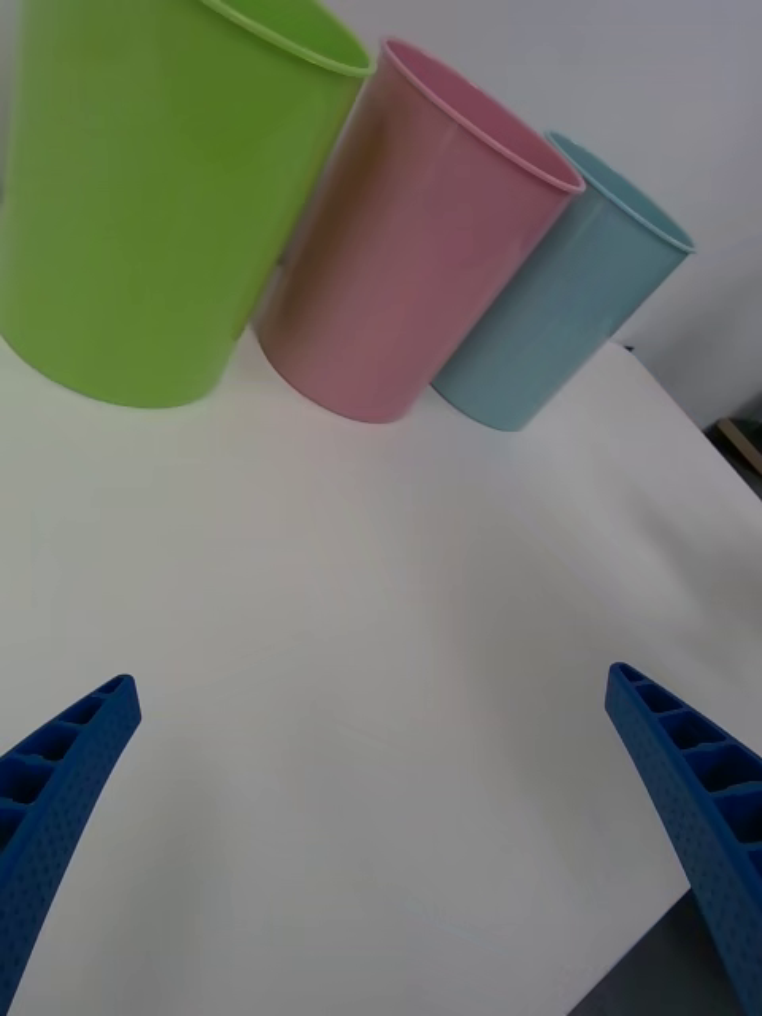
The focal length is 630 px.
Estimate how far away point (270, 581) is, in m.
0.359
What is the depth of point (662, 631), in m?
0.536
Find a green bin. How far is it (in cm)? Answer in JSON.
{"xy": [146, 188], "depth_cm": 29.3}
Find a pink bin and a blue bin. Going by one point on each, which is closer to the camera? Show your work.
Pink bin: pixel (427, 199), depth ≈ 38.4 cm
Blue bin: pixel (607, 251), depth ≈ 48.6 cm
Depths: 38.4 < 48.6
Closer: pink bin
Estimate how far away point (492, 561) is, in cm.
47.6
